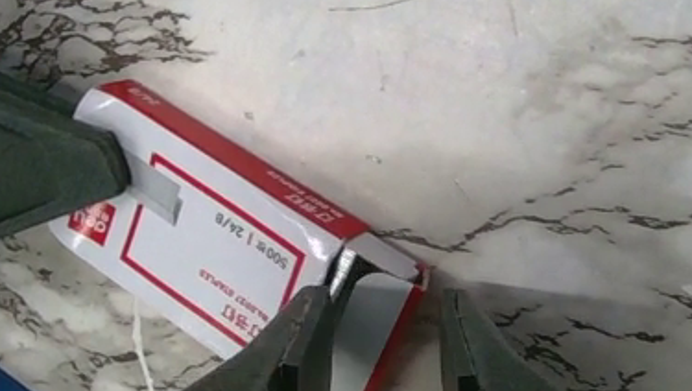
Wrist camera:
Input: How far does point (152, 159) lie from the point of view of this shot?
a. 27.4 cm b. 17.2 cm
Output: b
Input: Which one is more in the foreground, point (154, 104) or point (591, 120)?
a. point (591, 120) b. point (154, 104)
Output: a
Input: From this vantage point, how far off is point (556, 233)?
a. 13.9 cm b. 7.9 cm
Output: a
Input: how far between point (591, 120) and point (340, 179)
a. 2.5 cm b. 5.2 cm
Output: b
